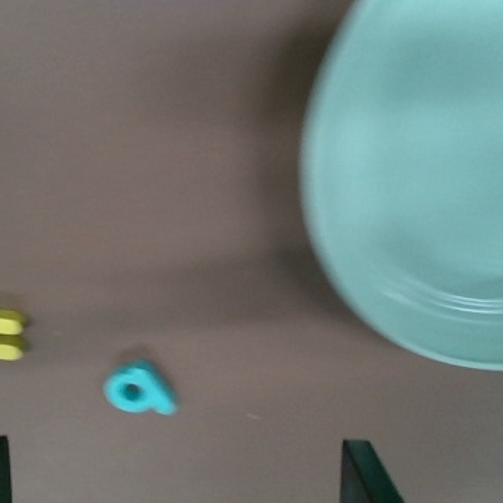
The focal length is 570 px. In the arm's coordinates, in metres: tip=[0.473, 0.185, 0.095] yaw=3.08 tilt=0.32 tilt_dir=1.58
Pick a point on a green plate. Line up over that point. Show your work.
Green plate: pixel (478, 185)
Spot straight below the gripper: (185, 283)
Offset right in the image ≈ 0.121 m
Offset up in the image ≈ 0.047 m
Image right, in the arm's axes = (cos(yaw), sin(yaw)) = (cos(3.08), sin(3.08)) = (-0.998, 0.062)
Image up, in the arm's axes = (-sin(yaw), cos(yaw)) = (-0.062, -0.998)
Move = offset right × image right + offset up × image up = 0.121 × (-0.998, 0.062) + 0.047 × (-0.062, -0.998) = (-0.124, -0.039) m
Goal = tip + move = (0.473, 0.185) + (-0.124, -0.039) = (0.349, 0.146) m
Distance to move = √((-0.124)² + (-0.039)²) = 0.130 m
Lined up before the move (within 0.02 m)? 0.130 ≥ 0.02, so no
